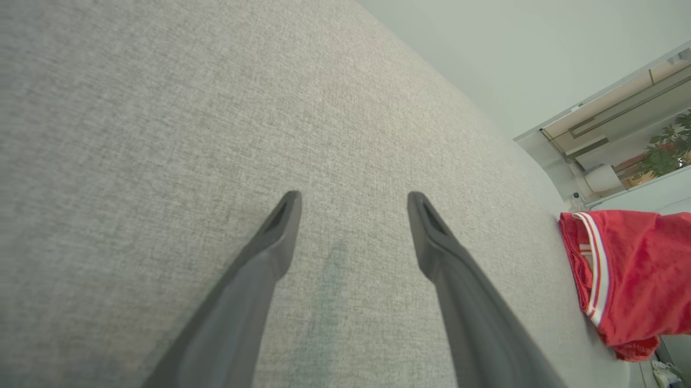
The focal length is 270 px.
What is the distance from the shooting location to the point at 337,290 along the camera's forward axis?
11.9 centimetres

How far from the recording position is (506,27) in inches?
23.62

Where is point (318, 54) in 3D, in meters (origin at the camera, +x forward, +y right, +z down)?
(0.176, -0.018, -0.088)

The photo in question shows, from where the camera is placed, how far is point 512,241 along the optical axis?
0.24 metres

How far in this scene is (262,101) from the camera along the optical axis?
131 mm

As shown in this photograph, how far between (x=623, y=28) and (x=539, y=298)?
0.74 m

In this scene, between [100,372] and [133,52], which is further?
[133,52]

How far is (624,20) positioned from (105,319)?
95.5cm

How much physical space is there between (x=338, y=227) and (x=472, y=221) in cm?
13.2

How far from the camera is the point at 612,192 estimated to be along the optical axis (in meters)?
2.73

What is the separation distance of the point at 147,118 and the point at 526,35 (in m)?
0.80

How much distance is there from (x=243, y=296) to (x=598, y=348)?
46.9 centimetres

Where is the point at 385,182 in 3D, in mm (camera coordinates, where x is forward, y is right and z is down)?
(163, 25, -1)

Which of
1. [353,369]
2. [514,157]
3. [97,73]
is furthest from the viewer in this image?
[514,157]

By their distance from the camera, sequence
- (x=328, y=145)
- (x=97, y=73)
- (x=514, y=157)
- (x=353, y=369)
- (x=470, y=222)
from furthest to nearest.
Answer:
(x=514, y=157)
(x=470, y=222)
(x=328, y=145)
(x=353, y=369)
(x=97, y=73)

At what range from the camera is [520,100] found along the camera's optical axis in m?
0.75

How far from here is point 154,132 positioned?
0.317 ft

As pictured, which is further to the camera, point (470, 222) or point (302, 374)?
point (470, 222)

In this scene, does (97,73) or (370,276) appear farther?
(370,276)

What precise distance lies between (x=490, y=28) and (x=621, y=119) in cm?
296.1

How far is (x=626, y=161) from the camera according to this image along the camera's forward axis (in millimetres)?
2759

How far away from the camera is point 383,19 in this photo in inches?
23.80

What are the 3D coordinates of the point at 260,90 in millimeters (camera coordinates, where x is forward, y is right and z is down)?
(133, -43, -48)
